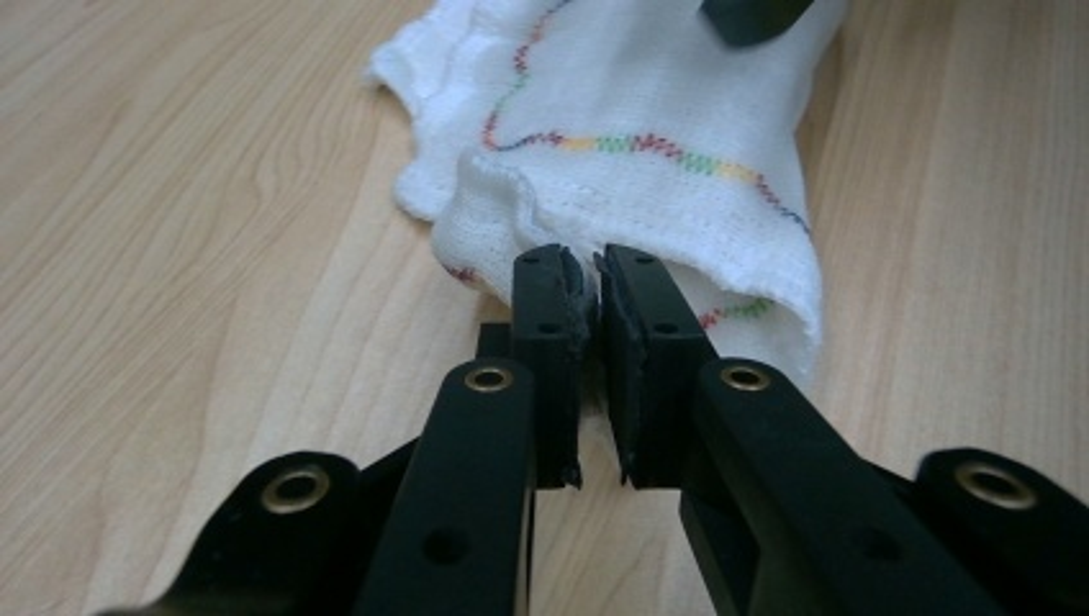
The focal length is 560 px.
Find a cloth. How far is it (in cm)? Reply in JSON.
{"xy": [602, 127], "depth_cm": 13.9}
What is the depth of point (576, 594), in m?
0.12
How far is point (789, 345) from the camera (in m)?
0.12
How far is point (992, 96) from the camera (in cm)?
18.6
